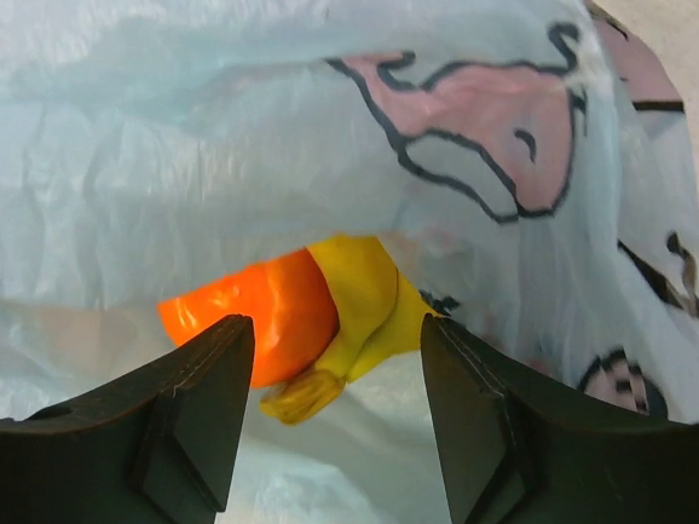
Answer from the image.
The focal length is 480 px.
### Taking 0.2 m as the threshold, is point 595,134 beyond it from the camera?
No.

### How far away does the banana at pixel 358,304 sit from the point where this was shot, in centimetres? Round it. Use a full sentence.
The z-distance from the camera to the banana at pixel 358,304 is 17 cm.

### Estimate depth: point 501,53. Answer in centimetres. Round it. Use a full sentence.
Along the camera's viewing axis, point 501,53 is 13 cm out.

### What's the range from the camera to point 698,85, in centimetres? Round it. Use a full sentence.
From where the picture was taken, point 698,85 is about 18 cm away.

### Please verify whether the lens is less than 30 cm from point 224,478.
Yes.

